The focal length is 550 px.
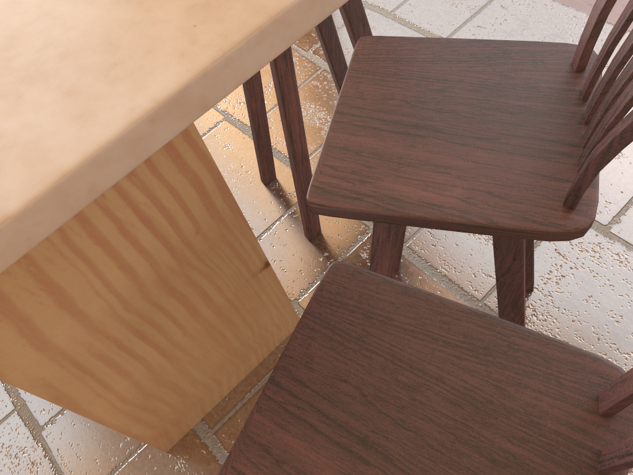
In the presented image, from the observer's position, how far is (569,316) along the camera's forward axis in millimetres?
1552

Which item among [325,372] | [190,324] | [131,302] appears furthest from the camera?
[190,324]

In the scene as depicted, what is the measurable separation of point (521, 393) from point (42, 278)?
0.75 m

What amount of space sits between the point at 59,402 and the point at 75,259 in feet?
1.21

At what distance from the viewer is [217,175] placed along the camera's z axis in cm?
106

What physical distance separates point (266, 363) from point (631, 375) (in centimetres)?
121

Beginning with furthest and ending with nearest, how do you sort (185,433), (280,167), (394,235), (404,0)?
(404,0) > (280,167) > (185,433) > (394,235)

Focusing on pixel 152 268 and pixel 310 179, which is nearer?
pixel 152 268

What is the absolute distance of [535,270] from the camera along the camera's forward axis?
5.39ft

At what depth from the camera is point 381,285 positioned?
0.77 meters

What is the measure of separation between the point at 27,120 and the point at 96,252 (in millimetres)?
525

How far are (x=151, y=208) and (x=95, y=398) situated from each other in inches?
19.3

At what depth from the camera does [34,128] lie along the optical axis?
46 centimetres

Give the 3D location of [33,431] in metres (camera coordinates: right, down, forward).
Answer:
(-0.86, 0.59, 1.68)

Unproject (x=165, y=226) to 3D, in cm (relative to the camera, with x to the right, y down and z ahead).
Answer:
(-28, -2, 104)

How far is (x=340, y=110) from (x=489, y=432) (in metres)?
0.57

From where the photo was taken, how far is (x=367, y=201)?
845 millimetres

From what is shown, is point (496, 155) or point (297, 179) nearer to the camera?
point (496, 155)

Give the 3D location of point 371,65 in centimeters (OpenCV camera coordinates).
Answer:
(10, -31, 100)

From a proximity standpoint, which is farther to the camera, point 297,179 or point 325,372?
point 297,179

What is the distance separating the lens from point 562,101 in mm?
874

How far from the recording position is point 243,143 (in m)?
2.13

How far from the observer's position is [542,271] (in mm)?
1636
